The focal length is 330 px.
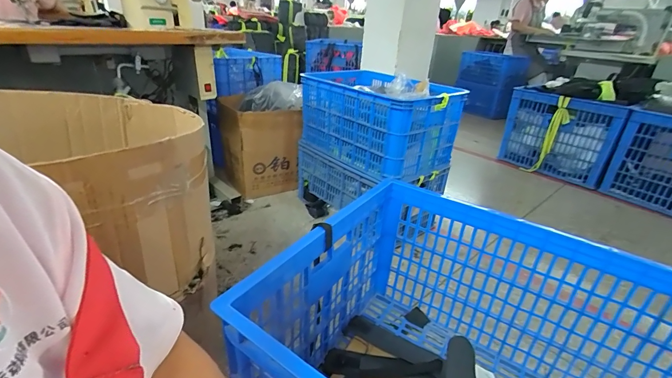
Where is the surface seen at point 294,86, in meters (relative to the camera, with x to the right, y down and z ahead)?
(-0.182, -0.447, 1.458)

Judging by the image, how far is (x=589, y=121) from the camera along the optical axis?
1.823 m

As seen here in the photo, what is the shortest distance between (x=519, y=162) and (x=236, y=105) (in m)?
1.766

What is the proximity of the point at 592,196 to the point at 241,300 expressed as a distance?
210.6 cm

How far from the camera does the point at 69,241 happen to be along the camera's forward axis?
20.2 centimetres

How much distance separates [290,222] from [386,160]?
0.528m

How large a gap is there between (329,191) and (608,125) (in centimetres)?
155.1

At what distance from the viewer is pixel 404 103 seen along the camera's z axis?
1.051 metres

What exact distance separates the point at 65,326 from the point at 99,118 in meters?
0.800

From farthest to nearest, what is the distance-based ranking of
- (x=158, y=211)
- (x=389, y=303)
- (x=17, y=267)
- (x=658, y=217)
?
1. (x=658, y=217)
2. (x=389, y=303)
3. (x=158, y=211)
4. (x=17, y=267)

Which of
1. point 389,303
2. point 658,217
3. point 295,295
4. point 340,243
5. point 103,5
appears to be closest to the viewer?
point 295,295

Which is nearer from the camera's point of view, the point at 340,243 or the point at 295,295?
the point at 295,295

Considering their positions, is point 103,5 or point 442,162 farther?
point 103,5

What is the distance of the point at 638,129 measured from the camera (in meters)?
1.710

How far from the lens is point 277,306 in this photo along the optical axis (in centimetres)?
62.9

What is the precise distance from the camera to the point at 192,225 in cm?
58.8

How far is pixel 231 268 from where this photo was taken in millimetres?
1180

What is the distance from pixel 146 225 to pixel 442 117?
103.6 centimetres

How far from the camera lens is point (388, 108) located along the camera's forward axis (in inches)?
43.18

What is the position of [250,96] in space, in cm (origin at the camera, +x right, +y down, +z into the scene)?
(-43.7, -47.4, 170.0)

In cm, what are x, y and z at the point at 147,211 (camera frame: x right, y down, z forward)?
(-27.6, 3.3, 48.6)

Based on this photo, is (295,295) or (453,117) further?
(453,117)

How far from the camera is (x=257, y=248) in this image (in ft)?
4.205
